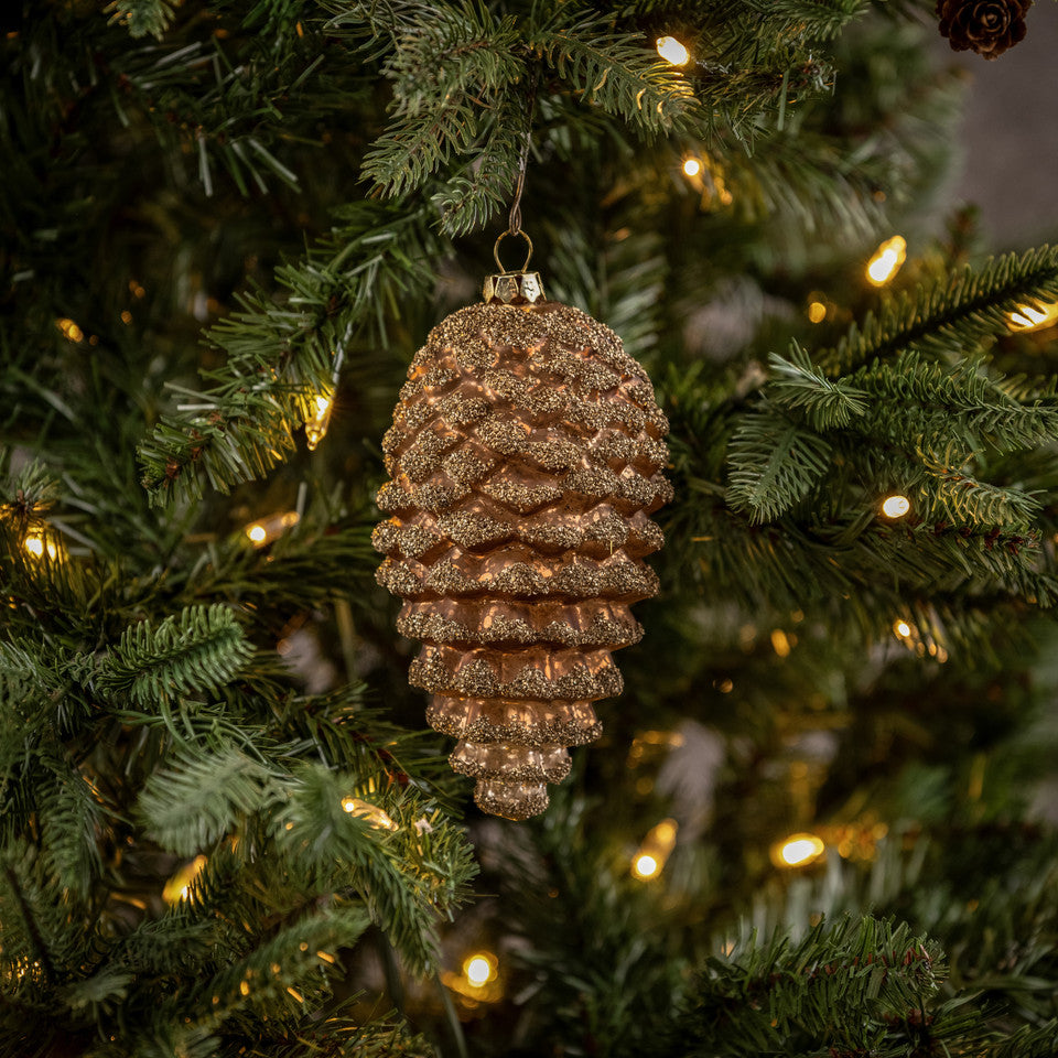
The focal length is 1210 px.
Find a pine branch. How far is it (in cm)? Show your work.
Pixel: (291, 351)
Opposite edges: (152, 500), (423, 207)
Apparent span = √((423 − 152)² + (500 − 207)²) = 399 px
Physical span ≈ 9.0 cm
Depth = focal length × physical span ÷ apparent span = 1210 × 9.0 ÷ 399 = 27.3 cm
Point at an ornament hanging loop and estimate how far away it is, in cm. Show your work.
Pixel: (520, 277)
Opposite edges: (511, 303), (533, 78)
Apparent span = √((533 − 511)² + (303 − 78)²) = 226 px
Physical span ≈ 5.1 cm
Depth = focal length × physical span ÷ apparent span = 1210 × 5.1 ÷ 226 = 27.3 cm
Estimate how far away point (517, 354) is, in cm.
26.2
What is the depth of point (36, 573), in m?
0.272
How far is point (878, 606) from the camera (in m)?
0.305
